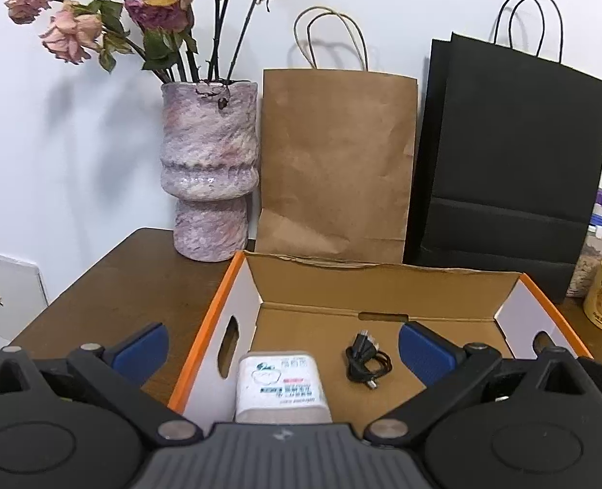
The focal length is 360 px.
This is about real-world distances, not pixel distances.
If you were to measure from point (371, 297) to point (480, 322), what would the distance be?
14.3cm

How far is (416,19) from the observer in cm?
41.0

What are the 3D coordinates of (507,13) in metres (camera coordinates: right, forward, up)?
(0.305, 0.381, 0.331)

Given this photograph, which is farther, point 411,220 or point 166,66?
point 411,220

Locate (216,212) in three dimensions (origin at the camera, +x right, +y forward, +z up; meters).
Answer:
(-0.108, 0.456, 0.041)

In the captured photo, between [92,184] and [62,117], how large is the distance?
144mm

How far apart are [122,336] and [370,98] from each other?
1.293ft

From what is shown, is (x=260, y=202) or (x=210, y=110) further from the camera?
(x=260, y=202)

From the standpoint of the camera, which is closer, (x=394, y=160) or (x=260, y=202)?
(x=394, y=160)

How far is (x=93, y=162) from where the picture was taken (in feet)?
1.839

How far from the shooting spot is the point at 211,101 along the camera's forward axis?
381mm

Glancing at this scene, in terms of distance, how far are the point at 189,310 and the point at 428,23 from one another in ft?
1.584

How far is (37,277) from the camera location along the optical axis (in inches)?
27.22

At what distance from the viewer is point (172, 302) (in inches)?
15.38

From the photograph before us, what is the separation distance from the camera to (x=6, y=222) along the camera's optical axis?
0.650 m

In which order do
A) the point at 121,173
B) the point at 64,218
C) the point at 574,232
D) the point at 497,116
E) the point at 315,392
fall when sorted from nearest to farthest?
the point at 315,392 < the point at 497,116 < the point at 574,232 < the point at 121,173 < the point at 64,218

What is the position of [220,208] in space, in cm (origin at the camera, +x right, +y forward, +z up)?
(-10.3, 45.6, 4.6)

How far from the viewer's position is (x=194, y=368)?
0.705ft

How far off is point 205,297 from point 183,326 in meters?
0.058

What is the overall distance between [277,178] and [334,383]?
28.2 cm

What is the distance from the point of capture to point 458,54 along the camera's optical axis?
338 mm

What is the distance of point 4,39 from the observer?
18.30 inches

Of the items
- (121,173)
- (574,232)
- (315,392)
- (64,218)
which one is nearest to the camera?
(315,392)
